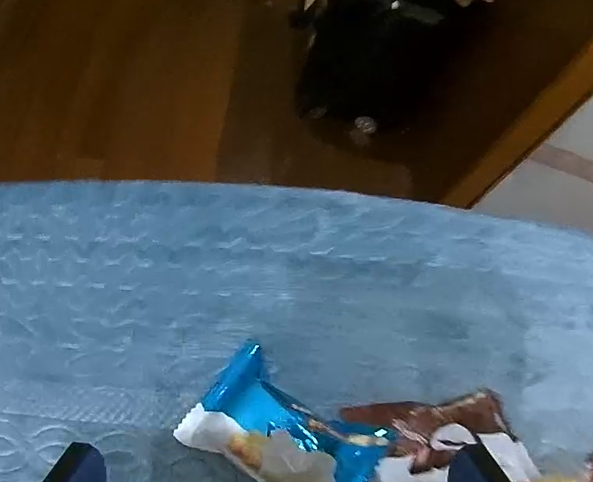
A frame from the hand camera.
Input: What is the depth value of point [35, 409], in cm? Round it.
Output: 17
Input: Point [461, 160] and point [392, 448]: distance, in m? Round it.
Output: 0.72
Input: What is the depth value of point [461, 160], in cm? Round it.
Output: 82
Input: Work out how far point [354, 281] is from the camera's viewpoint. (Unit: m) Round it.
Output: 0.22
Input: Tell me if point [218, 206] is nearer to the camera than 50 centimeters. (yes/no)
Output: yes
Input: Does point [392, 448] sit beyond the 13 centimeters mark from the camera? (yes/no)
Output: yes
